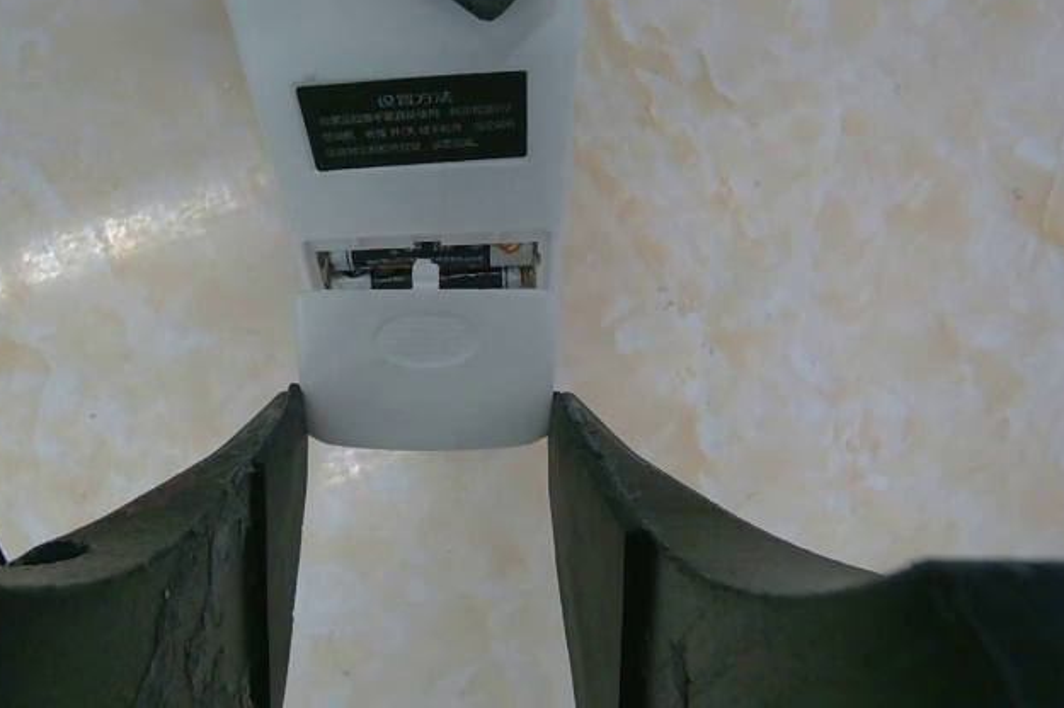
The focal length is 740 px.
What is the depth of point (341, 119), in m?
0.111
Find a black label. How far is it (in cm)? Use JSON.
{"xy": [438, 119], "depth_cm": 11.1}
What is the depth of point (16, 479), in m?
0.255
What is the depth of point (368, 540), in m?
0.285
